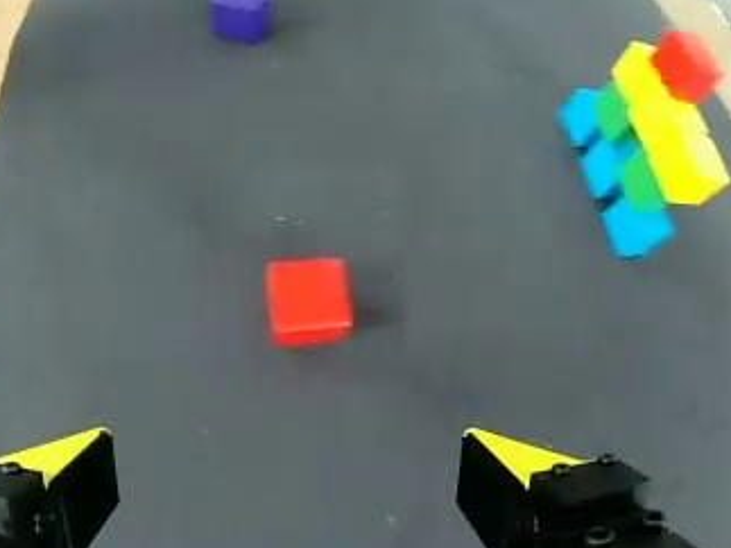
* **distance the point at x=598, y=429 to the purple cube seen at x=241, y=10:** 0.316 m
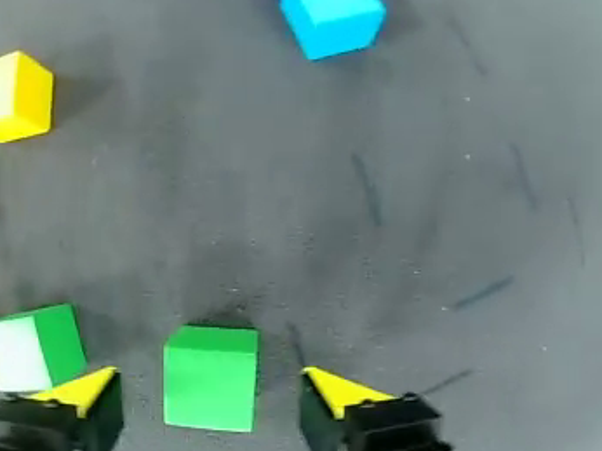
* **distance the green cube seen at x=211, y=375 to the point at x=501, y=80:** 0.184 m
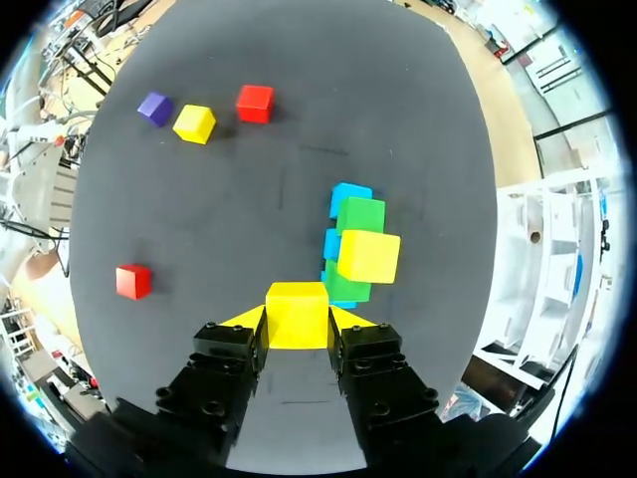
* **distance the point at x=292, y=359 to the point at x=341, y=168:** 0.213 m
